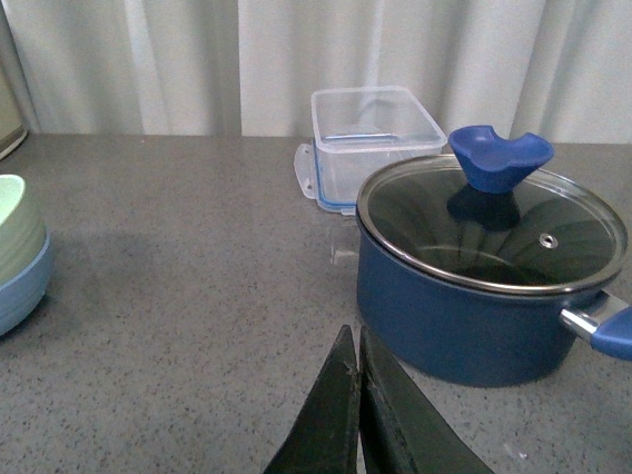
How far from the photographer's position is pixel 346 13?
1.855 ft

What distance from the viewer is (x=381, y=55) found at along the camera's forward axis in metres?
0.584

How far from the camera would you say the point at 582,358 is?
0.305m

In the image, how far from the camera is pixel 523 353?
260 millimetres

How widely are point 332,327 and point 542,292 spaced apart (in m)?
0.148

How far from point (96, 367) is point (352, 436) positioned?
0.277m

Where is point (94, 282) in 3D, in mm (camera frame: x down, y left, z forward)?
(38, 187, 368)

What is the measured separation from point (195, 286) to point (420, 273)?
0.199m

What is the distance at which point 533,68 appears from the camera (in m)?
0.609

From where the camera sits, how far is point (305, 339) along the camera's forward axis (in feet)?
1.033

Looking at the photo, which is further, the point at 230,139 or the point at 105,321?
the point at 230,139

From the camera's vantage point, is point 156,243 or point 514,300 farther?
point 156,243

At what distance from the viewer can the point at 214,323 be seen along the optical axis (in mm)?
328

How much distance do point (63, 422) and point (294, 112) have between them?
494 mm

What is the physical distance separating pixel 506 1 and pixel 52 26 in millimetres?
574

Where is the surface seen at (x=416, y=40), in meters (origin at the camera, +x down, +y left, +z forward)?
(-0.254, -0.130, 0.572)

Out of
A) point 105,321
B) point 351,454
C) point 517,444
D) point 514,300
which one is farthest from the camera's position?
point 105,321

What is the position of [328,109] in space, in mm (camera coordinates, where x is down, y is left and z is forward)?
(-180, -18, 625)

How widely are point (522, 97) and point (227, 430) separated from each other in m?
0.601

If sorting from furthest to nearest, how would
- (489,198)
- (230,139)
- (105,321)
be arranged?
(230,139) > (105,321) > (489,198)

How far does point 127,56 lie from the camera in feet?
1.967

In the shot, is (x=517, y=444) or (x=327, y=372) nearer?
(x=327, y=372)

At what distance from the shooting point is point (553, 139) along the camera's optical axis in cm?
66.4
